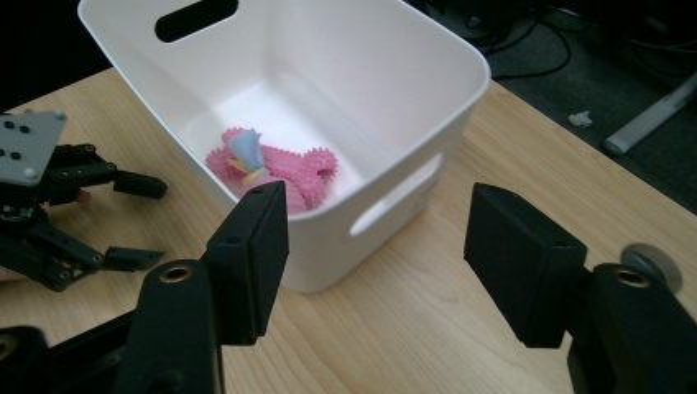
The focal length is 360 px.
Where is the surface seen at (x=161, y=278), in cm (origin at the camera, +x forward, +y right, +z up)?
(6.6, -3.5, -1.5)

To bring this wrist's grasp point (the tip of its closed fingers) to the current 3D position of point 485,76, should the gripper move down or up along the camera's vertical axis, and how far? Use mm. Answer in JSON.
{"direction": "up", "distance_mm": 80}

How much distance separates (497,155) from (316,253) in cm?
25.3

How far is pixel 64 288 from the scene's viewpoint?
0.809 feet

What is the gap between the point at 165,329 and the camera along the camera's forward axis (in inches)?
2.15

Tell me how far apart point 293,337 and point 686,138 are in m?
1.63

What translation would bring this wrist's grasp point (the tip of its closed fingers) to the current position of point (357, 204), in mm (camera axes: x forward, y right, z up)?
(71, -4, 3)

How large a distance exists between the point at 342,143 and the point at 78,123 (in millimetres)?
289

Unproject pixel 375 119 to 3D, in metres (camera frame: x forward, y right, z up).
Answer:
(0.348, 0.027, 0.076)

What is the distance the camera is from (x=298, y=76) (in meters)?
0.40

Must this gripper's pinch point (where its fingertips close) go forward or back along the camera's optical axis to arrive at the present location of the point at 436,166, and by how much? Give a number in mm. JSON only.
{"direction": "forward", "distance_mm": 136}

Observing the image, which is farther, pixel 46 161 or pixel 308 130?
pixel 308 130

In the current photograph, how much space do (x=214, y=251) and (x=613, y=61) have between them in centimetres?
191.1

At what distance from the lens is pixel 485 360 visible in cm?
26.8

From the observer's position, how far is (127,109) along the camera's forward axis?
397mm

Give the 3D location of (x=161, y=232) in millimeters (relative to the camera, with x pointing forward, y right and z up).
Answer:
(320, -167, -32)

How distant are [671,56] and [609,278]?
2.04m

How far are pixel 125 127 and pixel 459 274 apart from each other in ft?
1.22

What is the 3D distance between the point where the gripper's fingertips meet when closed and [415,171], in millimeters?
106

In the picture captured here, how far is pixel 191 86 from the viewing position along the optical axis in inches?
14.39

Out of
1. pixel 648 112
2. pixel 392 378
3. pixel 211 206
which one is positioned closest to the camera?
pixel 392 378

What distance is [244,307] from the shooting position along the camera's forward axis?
0.07 metres

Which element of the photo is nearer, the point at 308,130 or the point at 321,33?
the point at 321,33

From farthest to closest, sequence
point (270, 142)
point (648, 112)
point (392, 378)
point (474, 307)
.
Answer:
1. point (648, 112)
2. point (270, 142)
3. point (474, 307)
4. point (392, 378)

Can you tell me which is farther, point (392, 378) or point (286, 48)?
point (286, 48)

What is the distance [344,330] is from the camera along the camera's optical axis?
0.910 feet

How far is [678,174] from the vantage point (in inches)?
46.65
